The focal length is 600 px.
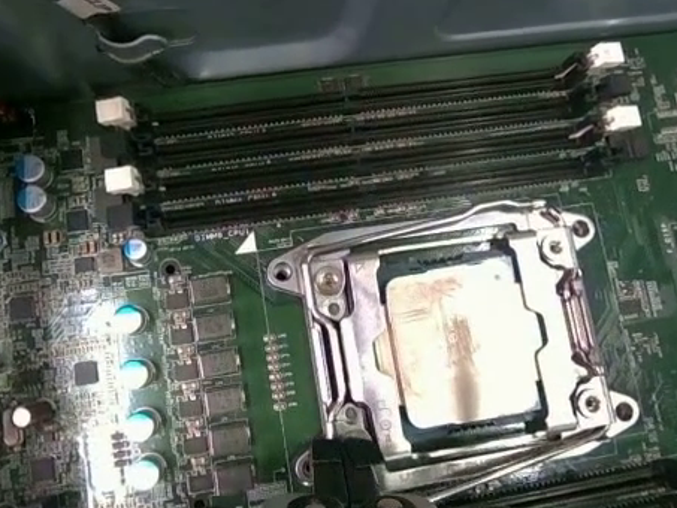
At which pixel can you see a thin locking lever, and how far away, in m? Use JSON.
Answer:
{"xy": [480, 477], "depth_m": 0.173}

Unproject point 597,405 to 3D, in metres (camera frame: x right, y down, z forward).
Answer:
(0.074, 0.044, 0.175)

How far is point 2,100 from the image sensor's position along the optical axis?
0.518 ft

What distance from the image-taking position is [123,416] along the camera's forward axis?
163mm

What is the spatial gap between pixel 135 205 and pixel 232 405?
0.060 m

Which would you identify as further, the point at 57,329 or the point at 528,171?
the point at 528,171

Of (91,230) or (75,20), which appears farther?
(91,230)

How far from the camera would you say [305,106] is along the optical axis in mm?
182

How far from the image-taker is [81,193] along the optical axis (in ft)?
0.561

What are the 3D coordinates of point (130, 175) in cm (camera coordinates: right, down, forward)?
(-5.6, -2.1, 15.5)

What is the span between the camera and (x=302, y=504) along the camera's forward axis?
0.384 feet

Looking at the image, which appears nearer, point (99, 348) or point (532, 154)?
point (99, 348)

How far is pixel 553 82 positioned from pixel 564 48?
17mm

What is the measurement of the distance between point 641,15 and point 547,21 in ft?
0.112

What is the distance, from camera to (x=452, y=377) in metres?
0.169

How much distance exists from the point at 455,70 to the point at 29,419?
0.161 m

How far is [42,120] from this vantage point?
17.3 cm

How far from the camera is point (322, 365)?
0.169 m
